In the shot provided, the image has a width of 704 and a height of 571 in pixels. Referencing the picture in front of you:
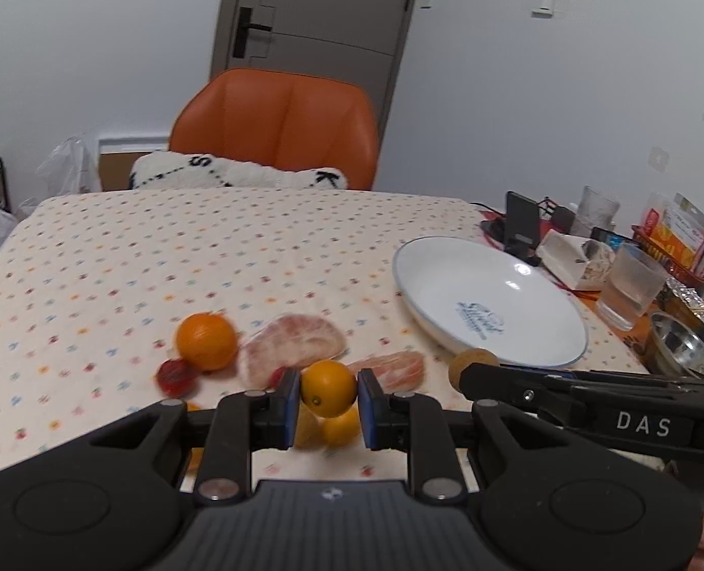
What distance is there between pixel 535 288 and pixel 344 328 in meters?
0.231

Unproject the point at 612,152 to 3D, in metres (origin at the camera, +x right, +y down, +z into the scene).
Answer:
(0.697, -0.350, 0.794)

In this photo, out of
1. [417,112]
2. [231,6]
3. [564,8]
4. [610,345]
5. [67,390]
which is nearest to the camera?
[67,390]

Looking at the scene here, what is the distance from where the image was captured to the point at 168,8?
112.3 cm

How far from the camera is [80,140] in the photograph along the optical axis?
1151mm

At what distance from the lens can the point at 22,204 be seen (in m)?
1.200

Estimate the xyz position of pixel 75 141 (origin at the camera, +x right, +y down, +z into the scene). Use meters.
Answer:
(-1.082, -0.576, 1.132)

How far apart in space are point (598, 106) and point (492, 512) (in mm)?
1133

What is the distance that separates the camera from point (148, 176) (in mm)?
694

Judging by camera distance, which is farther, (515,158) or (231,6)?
(231,6)

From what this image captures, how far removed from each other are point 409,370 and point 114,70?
1680 millimetres

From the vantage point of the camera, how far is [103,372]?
0.215m

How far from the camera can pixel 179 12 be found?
1151 mm

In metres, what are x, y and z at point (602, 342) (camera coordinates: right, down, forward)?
(0.299, 0.067, 0.378)

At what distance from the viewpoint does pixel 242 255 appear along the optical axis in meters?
0.373

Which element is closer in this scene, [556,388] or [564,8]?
[556,388]

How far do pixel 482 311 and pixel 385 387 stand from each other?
6.73 inches

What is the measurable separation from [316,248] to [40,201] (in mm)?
1693

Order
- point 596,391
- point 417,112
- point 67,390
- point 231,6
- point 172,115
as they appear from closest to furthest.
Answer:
point 596,391, point 67,390, point 231,6, point 172,115, point 417,112

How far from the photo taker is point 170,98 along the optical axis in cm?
136.5

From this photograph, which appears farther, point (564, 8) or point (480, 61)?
point (480, 61)

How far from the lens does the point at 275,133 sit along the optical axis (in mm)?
825

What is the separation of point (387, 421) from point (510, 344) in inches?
10.73
